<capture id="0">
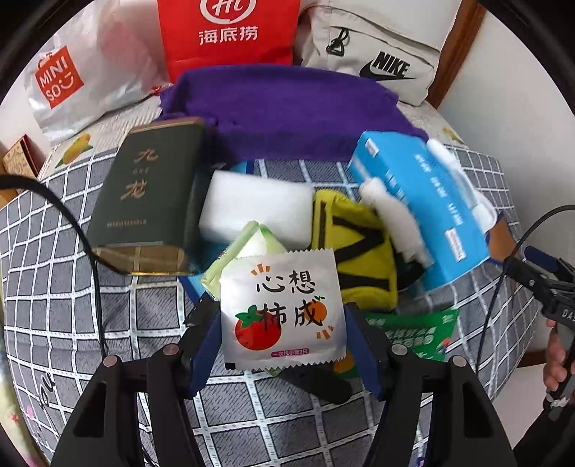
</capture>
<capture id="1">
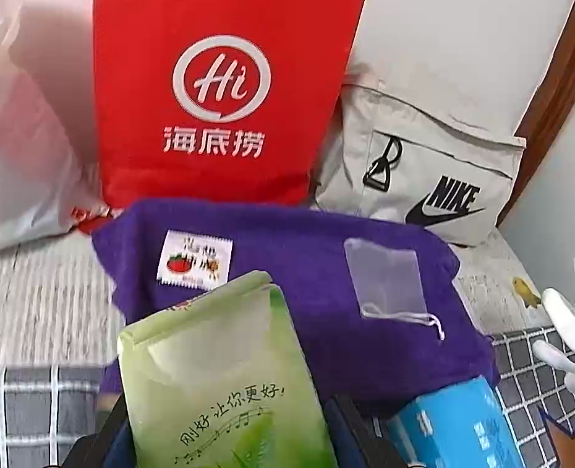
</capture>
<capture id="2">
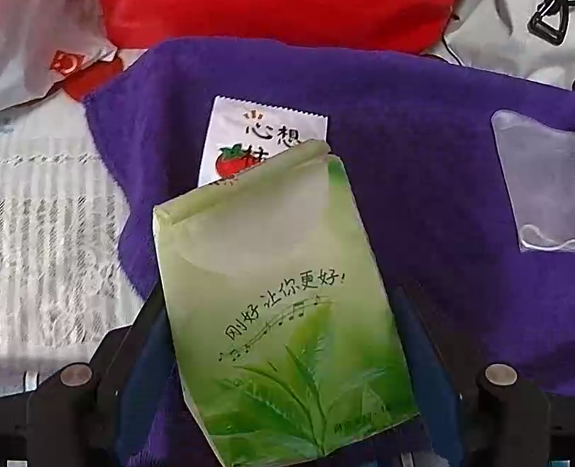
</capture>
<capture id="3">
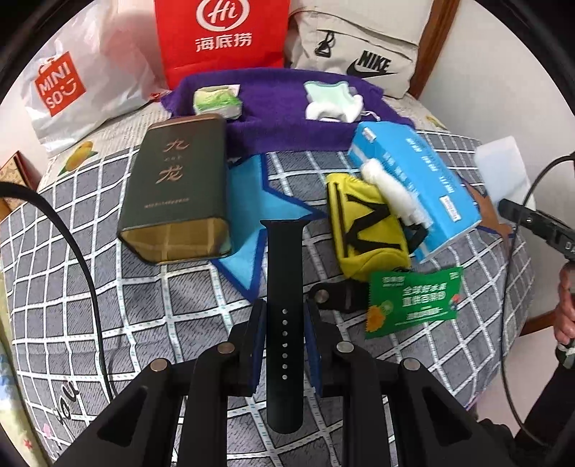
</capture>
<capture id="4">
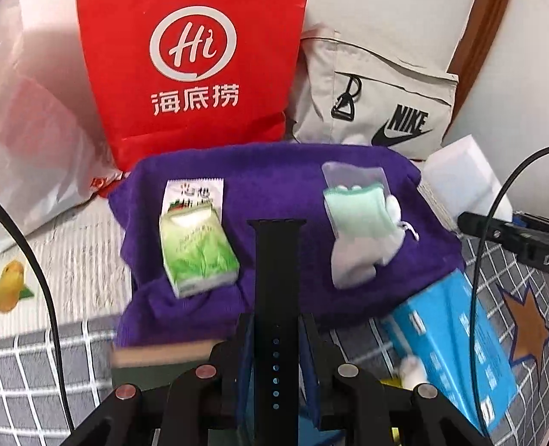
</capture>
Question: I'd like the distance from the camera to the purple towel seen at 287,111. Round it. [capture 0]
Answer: It's 25 cm away.

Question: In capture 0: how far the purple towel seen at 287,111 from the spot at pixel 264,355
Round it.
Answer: approx 28 cm

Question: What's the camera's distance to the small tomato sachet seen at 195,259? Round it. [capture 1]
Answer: It's 34 cm away.

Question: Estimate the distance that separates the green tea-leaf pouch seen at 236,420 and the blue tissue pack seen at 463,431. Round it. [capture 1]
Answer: About 23 cm apart.

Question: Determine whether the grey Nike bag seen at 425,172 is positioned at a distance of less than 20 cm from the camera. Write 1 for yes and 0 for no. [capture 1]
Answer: 0

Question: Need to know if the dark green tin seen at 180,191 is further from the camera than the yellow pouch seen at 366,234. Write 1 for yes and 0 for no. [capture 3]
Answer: 0

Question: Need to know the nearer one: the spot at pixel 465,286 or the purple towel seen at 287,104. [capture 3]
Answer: That's the spot at pixel 465,286.

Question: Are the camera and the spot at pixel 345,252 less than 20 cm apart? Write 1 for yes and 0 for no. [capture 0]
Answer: 1

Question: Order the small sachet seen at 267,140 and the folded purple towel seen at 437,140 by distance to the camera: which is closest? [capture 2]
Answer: That's the small sachet.

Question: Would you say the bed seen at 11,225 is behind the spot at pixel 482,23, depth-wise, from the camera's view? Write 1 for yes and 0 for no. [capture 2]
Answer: 0

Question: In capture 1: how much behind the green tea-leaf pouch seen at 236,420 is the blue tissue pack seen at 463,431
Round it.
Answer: I'd say 15 cm.

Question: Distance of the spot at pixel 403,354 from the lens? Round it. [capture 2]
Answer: Its depth is about 10 cm.

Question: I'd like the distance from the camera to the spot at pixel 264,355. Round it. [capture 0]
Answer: About 10 cm from the camera.

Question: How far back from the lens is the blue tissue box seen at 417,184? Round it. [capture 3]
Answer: 17 cm or so.

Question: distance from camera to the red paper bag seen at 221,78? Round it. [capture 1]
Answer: It's 31 cm away.

